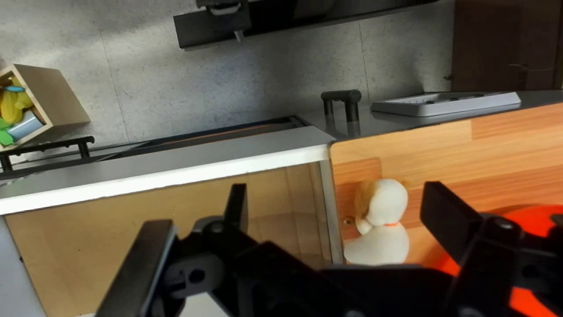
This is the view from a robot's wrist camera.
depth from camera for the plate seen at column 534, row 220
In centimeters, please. About 23.7cm
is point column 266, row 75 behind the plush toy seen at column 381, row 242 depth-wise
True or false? True
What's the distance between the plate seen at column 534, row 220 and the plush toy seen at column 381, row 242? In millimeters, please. About 128mm
